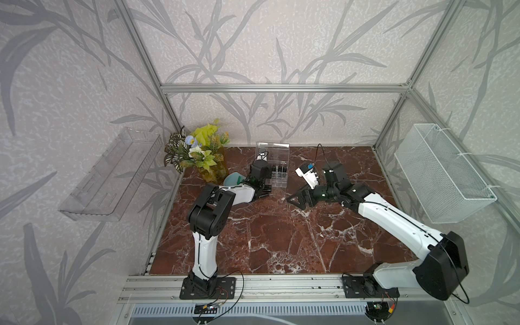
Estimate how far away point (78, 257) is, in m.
0.586
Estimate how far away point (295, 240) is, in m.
0.873
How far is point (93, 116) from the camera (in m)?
0.635
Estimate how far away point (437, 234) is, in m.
0.441
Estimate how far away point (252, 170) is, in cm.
78.0
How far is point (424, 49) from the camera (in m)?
0.846
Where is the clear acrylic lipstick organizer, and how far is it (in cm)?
(278, 158), 117.4 cm
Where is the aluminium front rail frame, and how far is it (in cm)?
(292, 300), 73.7 cm
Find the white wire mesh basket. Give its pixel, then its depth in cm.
(455, 194), 60.4 cm
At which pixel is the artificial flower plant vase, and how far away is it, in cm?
(202, 148), 90.5 cm
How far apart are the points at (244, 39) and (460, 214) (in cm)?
102.4
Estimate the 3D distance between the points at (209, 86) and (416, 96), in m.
0.959
